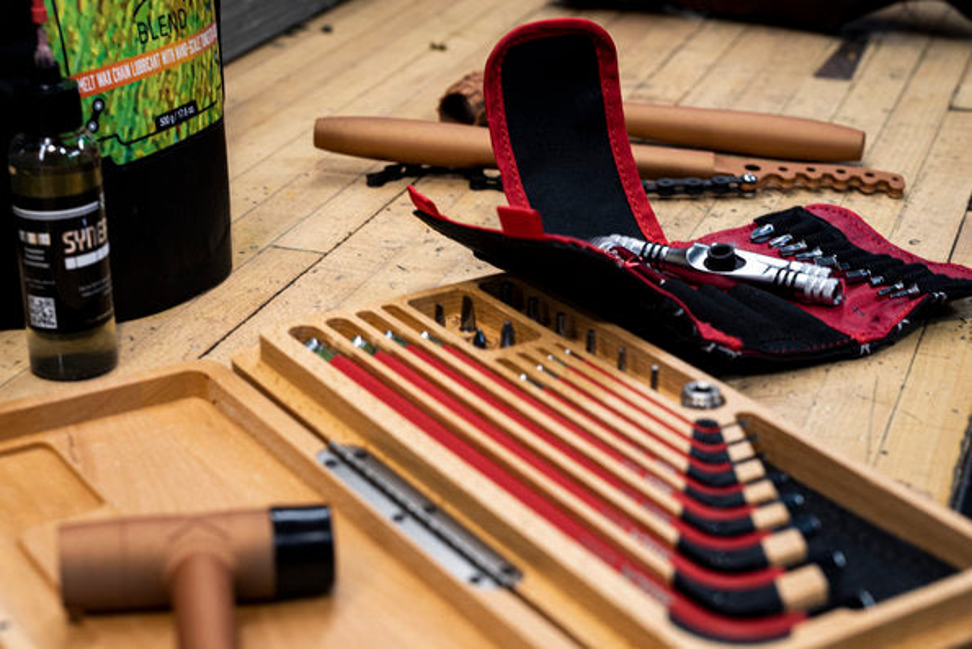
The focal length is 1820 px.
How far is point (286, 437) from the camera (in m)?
0.80
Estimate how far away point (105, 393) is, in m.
0.83
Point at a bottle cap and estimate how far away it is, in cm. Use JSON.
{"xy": [53, 103], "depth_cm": 81.6}
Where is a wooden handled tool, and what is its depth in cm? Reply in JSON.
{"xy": [647, 156], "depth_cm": 116.9}
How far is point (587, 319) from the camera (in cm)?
90.4
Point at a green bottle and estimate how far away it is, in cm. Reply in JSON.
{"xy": [61, 237], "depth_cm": 84.2}
